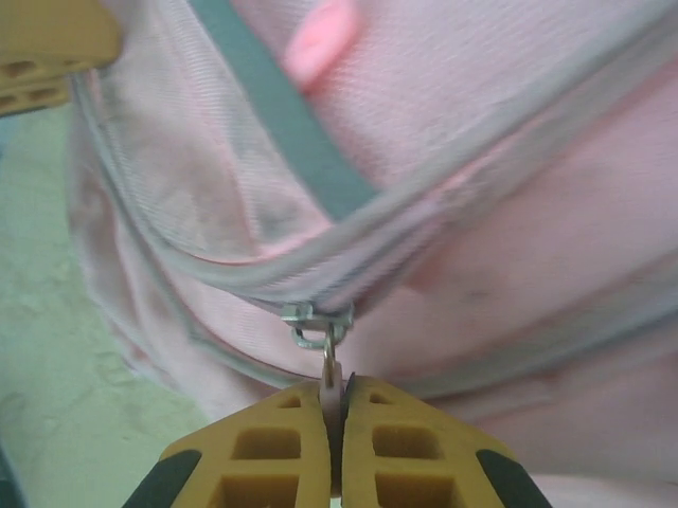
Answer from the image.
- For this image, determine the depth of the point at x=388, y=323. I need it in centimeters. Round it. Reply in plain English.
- Approximately 11 centimeters.
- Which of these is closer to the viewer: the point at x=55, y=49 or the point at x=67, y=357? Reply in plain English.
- The point at x=55, y=49 is nearer the lens.
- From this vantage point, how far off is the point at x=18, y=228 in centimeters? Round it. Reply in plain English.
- Roughly 41 centimeters.
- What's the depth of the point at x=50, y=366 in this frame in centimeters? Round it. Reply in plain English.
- Around 33 centimeters.
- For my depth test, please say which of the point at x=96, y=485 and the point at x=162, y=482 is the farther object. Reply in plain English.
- The point at x=96, y=485 sits farther back.
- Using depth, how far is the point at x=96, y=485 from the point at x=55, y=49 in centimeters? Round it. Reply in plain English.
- approx 27 centimeters
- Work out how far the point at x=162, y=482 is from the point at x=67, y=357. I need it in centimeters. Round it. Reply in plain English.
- It comes to 32 centimeters.
